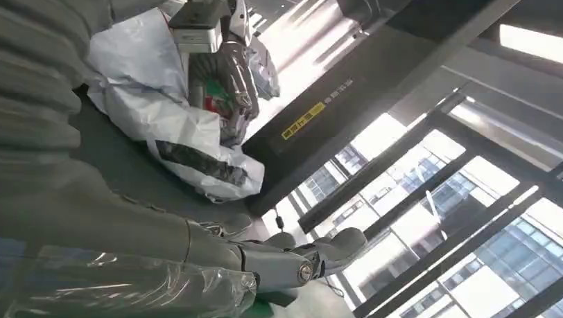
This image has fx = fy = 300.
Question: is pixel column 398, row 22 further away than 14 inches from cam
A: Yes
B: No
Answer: A

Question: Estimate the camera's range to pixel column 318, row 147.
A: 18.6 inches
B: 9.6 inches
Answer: A

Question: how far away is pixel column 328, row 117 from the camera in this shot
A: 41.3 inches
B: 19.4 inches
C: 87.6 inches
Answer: B

